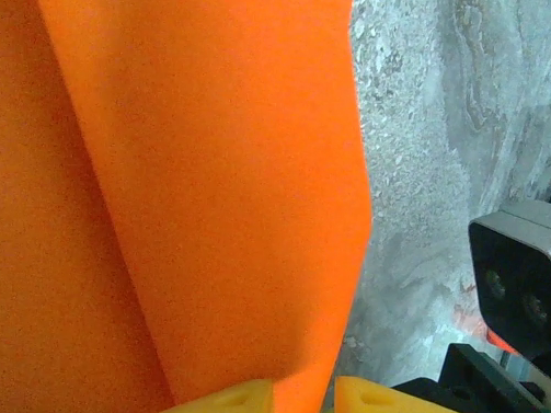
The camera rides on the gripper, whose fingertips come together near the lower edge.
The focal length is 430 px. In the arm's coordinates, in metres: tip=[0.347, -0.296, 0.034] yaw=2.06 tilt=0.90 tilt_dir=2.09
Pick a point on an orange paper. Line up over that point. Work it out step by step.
Orange paper: at (214, 195)
Going straight down, the gripper lands at: (290, 394)
Gap right in the image ≈ -0.014 m
Gap up in the image ≈ 0.048 m
Image right, in the arm's axes = (cos(yaw), sin(yaw)) = (cos(2.06), sin(2.06)) = (-0.470, 0.883)
Image up, in the arm's axes = (-sin(yaw), cos(yaw)) = (-0.883, -0.470)
Move = gap right × image right + gap up × image up = -0.014 × (-0.470, 0.883) + 0.048 × (-0.883, -0.470) = (-0.036, -0.035) m
Target = tip + move = (0.347, -0.296) + (-0.036, -0.035) = (0.311, -0.331) m
Length of the move = √((-0.036)² + (-0.035)²) = 0.050 m
Lined up already (within 0.02 m)? 0.050 ≥ 0.02, so no
